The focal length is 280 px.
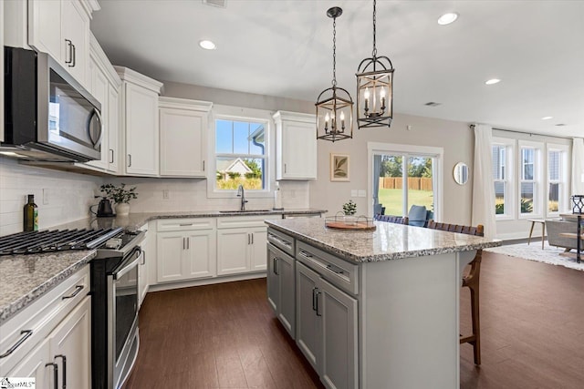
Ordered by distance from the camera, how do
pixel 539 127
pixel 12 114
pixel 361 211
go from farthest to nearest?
1. pixel 539 127
2. pixel 361 211
3. pixel 12 114

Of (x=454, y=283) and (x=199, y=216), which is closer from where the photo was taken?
(x=454, y=283)

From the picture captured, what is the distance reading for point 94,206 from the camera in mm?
3258

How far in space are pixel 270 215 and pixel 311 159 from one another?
114 centimetres

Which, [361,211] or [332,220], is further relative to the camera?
[361,211]

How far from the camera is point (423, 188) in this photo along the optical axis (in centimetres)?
586

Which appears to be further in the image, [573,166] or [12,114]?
[573,166]

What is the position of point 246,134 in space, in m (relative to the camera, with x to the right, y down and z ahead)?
(-0.70, -0.94, 4.39)

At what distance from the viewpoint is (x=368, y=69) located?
11.6 ft

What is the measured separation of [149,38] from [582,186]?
10.5 meters

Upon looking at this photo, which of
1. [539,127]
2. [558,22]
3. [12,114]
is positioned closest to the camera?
[12,114]

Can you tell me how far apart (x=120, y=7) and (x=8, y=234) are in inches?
74.3

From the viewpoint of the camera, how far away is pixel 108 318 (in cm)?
140

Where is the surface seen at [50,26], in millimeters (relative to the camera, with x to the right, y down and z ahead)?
(-1262, -878, 1476)

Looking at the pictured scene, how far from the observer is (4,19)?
124 centimetres

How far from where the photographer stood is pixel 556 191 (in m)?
7.59

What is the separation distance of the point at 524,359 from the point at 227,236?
3.01m

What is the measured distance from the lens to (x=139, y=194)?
12.1 feet

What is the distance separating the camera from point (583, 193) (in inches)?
299

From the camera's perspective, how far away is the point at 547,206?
7.38m

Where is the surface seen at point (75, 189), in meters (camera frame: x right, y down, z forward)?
(-2.11, -0.04, 2.75)

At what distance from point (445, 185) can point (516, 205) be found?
2484 mm

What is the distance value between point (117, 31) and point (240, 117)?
1872mm
